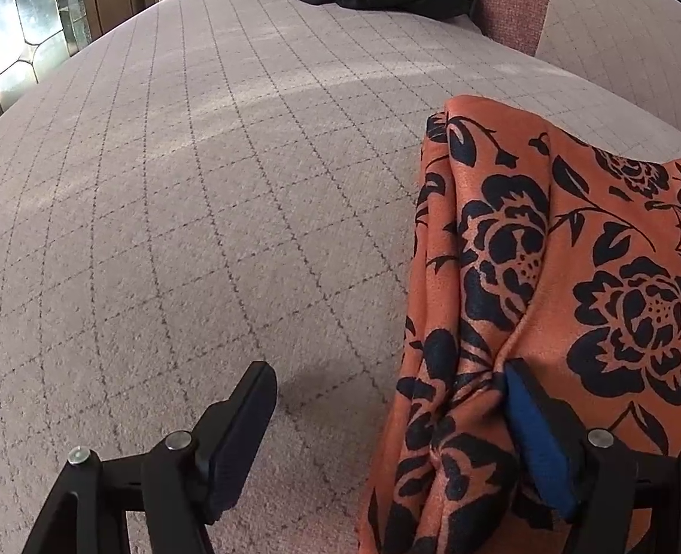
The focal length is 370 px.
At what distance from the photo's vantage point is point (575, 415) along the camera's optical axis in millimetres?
74

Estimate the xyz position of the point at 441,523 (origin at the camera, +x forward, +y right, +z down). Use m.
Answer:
(0.076, 0.024, 0.063)

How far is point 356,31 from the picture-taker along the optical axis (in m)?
0.335

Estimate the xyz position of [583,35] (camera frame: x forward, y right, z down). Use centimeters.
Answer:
(35.4, 33.6, -35.0)

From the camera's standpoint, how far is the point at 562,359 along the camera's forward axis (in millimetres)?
100

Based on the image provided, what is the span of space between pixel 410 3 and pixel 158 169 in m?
0.365

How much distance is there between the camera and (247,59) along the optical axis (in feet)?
0.940

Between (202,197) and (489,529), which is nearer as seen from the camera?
(489,529)

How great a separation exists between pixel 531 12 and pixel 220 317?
54.5cm

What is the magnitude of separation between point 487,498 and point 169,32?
1.651 feet

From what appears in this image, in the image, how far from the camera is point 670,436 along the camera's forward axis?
0.251 ft

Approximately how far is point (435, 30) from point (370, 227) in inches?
13.57

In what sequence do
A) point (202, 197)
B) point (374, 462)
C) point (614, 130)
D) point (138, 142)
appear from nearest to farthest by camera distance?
1. point (374, 462)
2. point (202, 197)
3. point (138, 142)
4. point (614, 130)

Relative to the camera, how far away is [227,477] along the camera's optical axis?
0.074 m

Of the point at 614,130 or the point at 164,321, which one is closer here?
the point at 164,321

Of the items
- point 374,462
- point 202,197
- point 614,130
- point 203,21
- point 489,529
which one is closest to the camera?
point 489,529

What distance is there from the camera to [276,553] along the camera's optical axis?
0.095m

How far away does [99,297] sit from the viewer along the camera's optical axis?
144 mm

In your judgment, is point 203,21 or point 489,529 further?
point 203,21

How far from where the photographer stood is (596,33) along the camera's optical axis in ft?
1.126

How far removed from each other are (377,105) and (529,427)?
0.234m

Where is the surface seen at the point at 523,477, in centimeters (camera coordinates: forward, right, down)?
(7.9, 4.7, 5.5)

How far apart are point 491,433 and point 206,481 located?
0.074 metres
